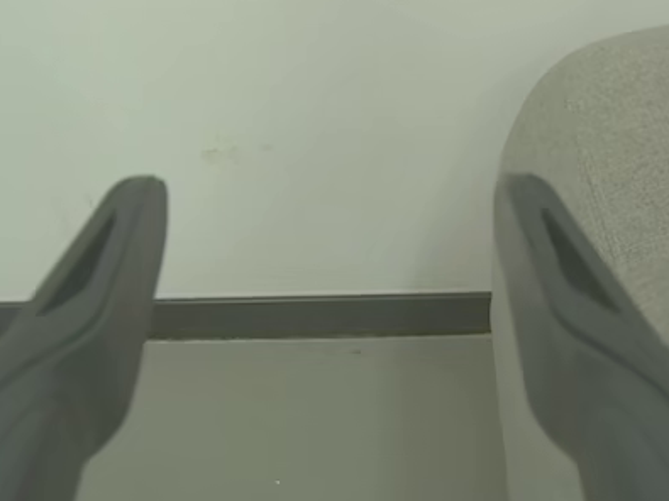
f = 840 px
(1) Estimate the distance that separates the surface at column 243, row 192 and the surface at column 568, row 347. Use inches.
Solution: Roughly 25.7 in in a straight line.
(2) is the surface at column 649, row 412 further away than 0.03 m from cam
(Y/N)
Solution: Y
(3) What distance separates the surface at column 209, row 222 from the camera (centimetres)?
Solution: The depth is 75.3 cm.
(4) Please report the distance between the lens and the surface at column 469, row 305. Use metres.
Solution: Depth: 0.769 m.
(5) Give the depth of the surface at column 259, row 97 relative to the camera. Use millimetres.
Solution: About 668 mm.
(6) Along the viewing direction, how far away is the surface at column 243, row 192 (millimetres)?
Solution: Estimated at 727 mm.
